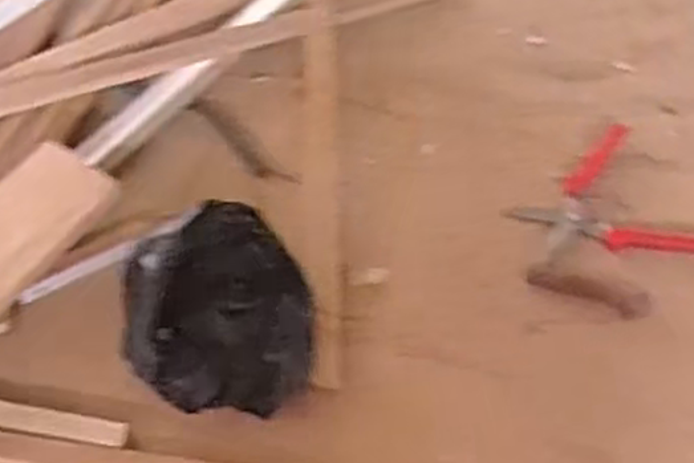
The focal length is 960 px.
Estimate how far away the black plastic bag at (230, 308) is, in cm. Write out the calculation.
Edges: (214, 198), (214, 409)
Real size ~ 17.7 cm
Apparent size = 409 - 198 = 211 px
Distance = focal length * real size / apparent size = 960 * 17.7 / 211 = 80.5 cm
